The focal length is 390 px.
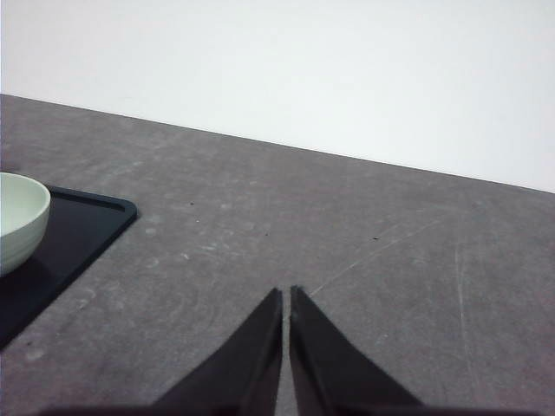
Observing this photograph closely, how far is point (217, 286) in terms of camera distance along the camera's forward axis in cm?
35.2

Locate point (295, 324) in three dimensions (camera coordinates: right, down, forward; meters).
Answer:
(0.003, 0.030, 0.100)

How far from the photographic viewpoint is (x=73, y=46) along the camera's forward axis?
2.347ft

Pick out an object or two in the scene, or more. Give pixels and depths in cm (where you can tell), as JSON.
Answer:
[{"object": "tray", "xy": [88, 221], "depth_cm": 40.7}, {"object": "bowl", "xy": [19, 217]}]

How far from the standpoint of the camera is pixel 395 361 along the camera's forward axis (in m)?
0.303

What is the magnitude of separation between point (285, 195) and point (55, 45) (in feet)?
1.755

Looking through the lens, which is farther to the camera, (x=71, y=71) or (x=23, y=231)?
(x=71, y=71)

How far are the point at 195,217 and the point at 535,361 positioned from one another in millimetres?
355

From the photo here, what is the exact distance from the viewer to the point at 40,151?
1.817ft

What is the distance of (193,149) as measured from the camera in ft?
2.129

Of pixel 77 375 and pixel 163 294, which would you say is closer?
pixel 77 375

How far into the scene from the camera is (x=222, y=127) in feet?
2.441

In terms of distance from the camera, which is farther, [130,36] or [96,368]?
[130,36]

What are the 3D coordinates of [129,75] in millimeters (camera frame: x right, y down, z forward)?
(-286, -241, 725)

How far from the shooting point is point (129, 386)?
0.253 meters

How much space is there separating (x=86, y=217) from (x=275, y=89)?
0.411 metres

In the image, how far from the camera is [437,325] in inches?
13.68

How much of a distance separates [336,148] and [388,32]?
0.211m
